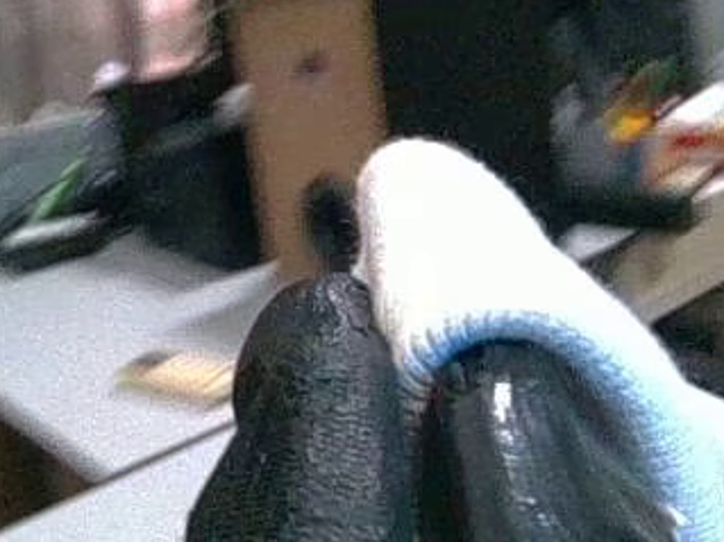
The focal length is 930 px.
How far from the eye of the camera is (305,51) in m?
0.940

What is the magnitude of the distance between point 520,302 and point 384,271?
1.6cm

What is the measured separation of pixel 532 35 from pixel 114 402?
568 mm

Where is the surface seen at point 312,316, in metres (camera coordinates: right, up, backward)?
(-0.004, -0.004, -0.082)

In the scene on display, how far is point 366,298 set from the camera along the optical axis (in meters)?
0.087

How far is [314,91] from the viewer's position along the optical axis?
94.0cm

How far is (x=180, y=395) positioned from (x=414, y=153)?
76.8 cm

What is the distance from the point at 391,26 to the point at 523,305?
830 mm

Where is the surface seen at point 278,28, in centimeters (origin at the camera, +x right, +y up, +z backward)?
(-8.9, 25.6, -96.3)

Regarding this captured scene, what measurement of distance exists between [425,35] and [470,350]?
2.811ft

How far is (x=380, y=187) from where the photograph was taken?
100 millimetres

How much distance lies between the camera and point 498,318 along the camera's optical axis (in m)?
0.075

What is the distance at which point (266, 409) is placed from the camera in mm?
71

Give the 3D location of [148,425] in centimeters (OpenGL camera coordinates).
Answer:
(-19.1, -13.8, -81.9)

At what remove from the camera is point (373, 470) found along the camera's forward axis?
6.5 centimetres

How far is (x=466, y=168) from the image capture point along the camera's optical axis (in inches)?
3.95

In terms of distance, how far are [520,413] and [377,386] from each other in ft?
0.038

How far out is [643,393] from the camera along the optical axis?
0.076m
